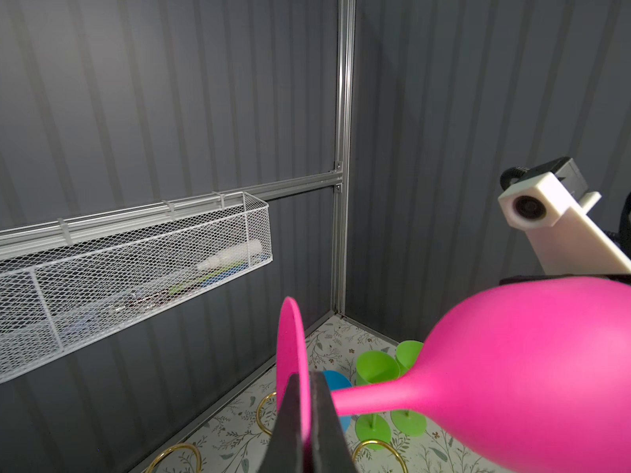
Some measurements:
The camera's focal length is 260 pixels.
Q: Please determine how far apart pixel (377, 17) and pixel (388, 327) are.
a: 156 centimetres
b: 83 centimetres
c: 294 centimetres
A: b
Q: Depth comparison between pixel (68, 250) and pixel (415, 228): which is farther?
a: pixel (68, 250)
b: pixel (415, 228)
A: b
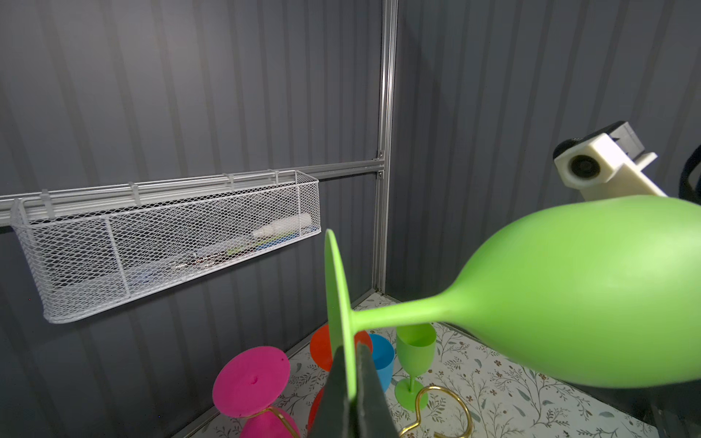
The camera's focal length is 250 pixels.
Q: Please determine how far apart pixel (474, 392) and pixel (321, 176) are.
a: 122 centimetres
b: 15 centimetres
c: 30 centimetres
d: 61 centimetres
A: d
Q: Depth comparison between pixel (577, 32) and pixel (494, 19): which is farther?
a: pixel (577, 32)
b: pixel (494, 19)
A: b
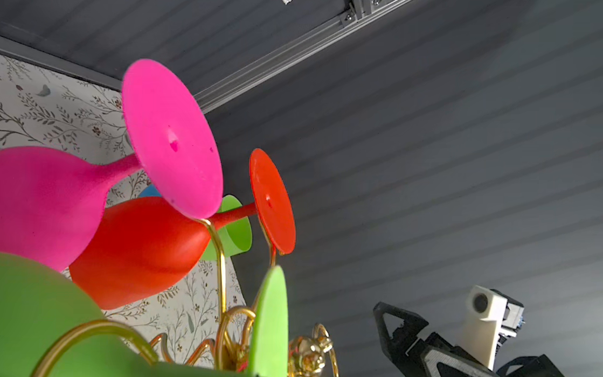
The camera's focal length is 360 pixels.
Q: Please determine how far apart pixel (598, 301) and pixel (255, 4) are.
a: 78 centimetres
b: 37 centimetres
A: a
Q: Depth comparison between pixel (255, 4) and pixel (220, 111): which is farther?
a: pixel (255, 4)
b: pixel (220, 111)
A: b
